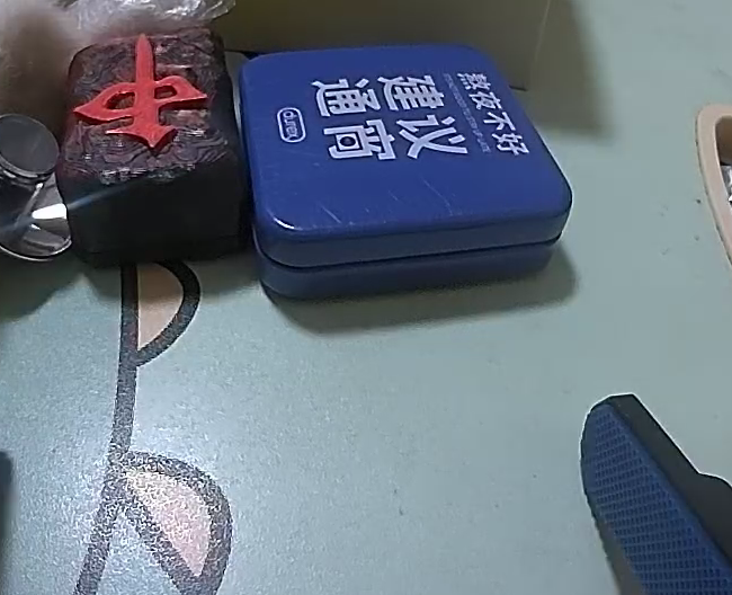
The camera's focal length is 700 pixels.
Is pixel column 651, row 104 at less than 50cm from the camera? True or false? true
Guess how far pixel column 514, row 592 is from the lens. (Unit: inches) 5.5in
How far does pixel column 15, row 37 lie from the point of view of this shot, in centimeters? 15.9cm
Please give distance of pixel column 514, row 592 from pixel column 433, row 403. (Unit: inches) 2.0in
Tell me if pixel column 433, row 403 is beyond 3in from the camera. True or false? true
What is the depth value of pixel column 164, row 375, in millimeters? 164mm
